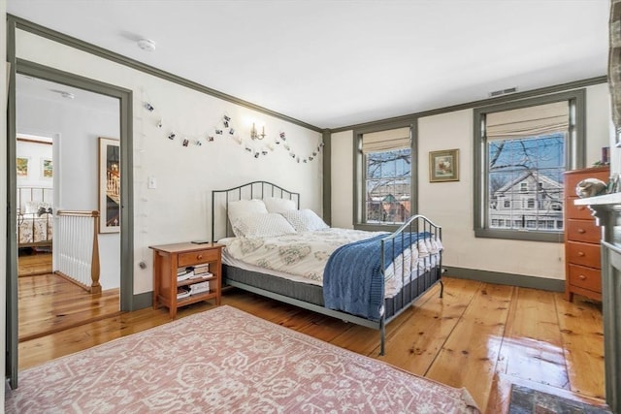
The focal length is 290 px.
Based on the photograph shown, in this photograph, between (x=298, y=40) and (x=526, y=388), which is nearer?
(x=526, y=388)

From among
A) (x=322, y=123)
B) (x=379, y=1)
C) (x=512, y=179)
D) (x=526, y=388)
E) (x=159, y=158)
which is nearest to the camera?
(x=526, y=388)

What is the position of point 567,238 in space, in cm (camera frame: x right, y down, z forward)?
(261, 32, 296)

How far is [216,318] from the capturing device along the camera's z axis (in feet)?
8.45

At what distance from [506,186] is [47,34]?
484 centimetres

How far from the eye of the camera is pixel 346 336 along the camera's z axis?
2252mm

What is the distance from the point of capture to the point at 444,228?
13.3 feet

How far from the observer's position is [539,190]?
3500 millimetres

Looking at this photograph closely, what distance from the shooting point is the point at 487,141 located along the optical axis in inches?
149

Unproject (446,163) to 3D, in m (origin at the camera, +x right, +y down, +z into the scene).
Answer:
(1.87, -0.60, 3.99)

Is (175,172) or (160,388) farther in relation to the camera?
(175,172)

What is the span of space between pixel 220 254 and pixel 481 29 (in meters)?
2.98

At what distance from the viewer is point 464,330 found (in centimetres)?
236

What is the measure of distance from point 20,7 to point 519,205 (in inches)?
198

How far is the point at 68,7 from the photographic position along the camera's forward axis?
1996 mm

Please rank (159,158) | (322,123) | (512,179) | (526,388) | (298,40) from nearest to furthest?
1. (526,388)
2. (298,40)
3. (159,158)
4. (512,179)
5. (322,123)

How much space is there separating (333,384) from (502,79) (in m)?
3.40

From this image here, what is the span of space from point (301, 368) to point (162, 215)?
208cm

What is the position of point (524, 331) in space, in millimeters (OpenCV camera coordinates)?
(1714, 995, 2338)

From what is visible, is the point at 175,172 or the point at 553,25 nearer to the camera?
the point at 553,25

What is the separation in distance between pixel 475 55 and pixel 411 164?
6.01 ft

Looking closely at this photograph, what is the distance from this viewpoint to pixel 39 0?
6.31 ft

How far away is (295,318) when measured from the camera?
8.60 feet
